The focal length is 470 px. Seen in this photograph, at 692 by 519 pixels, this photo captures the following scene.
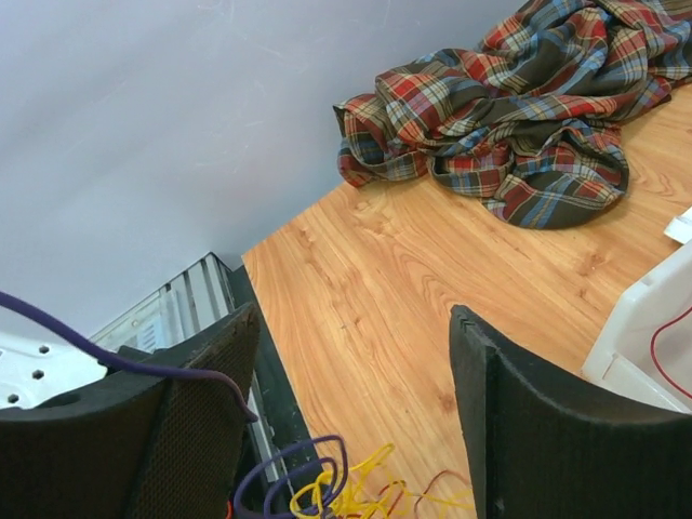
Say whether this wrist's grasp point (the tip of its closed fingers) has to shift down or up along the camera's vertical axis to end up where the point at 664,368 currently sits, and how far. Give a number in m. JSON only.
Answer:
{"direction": "down", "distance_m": 0.055}

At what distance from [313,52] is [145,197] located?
0.895 feet

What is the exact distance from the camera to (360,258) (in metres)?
0.518

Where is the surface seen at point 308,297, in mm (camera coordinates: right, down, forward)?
(-40, 42, 519)

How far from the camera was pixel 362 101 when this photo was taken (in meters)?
0.532

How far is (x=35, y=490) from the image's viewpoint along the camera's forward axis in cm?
5.7

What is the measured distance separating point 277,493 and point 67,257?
40.8 centimetres

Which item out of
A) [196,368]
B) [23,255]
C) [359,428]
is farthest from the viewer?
[23,255]

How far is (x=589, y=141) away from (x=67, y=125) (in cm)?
54.0

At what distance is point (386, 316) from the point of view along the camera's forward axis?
0.450 metres

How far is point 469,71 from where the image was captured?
20.19 inches

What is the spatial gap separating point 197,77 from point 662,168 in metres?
0.491

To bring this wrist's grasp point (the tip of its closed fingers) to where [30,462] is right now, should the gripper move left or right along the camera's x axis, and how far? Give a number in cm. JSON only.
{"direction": "left", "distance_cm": 3.8}

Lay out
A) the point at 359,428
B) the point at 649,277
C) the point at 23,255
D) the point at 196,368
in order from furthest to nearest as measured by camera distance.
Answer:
the point at 23,255 → the point at 359,428 → the point at 649,277 → the point at 196,368

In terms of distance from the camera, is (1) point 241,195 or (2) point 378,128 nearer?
(2) point 378,128

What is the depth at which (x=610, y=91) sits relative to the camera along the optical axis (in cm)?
43.1

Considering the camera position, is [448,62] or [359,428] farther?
[448,62]

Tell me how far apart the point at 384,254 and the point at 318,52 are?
0.264 meters

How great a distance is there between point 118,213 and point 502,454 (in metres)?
0.597

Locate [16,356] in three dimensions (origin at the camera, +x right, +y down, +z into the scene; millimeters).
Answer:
(-218, 64, 320)

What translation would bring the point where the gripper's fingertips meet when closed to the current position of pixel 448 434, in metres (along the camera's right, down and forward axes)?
(0.075, 0.115, 0.202)

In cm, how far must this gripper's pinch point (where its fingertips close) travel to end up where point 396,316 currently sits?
30.1

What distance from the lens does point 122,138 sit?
21.42 inches

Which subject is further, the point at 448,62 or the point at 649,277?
the point at 448,62

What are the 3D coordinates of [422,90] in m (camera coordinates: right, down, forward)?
(0.082, -0.181, 0.492)

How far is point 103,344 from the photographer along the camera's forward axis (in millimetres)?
647

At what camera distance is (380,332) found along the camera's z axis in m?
0.442
